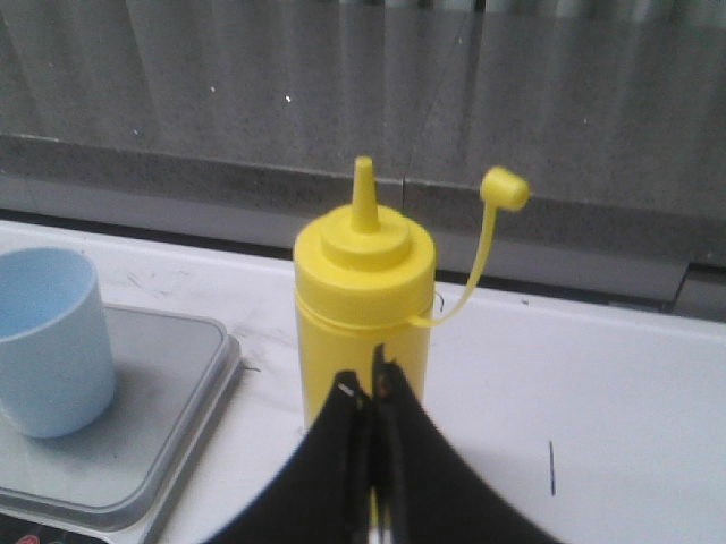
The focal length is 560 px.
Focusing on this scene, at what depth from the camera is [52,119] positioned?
524 millimetres

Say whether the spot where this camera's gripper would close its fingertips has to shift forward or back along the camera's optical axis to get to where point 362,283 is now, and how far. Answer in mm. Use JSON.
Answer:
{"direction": "forward", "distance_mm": 93}

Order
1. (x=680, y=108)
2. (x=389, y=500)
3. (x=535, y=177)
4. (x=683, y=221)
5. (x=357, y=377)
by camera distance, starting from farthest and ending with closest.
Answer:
(x=680, y=108), (x=535, y=177), (x=683, y=221), (x=357, y=377), (x=389, y=500)

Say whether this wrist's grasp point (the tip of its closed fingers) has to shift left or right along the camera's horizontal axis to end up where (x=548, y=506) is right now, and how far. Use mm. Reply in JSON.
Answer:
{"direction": "right", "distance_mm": 104}

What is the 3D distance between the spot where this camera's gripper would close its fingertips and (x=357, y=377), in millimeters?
14

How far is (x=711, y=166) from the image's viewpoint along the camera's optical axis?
0.469m

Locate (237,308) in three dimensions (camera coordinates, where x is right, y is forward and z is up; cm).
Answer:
(-9.9, 45.4, -4.1)

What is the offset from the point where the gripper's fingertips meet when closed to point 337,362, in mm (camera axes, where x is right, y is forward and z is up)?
(-12, 102, -8)

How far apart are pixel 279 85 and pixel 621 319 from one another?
0.419 meters

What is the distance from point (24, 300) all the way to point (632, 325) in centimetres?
41.9

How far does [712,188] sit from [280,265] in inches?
13.99

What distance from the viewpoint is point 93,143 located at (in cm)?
48.4

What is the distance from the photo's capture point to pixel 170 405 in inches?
12.68

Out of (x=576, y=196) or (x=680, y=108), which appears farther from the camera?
(x=680, y=108)

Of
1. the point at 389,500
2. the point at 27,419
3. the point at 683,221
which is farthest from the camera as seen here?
the point at 683,221

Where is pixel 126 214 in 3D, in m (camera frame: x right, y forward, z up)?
(-0.221, 0.532, 0.042)

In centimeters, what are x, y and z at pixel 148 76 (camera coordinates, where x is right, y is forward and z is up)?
(-23.8, 63.4, 20.6)

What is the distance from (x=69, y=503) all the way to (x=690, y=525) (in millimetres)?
327

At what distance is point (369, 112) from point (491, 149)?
0.135 metres

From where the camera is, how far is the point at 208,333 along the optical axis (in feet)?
1.227

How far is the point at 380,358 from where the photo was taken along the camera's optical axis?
0.144 meters

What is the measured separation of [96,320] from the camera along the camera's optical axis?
281 millimetres

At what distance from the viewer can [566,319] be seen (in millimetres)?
449

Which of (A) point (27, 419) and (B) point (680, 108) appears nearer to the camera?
(A) point (27, 419)

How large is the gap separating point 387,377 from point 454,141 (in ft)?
1.396

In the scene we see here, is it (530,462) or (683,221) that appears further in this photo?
(683,221)

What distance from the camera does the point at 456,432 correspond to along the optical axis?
14.12 inches
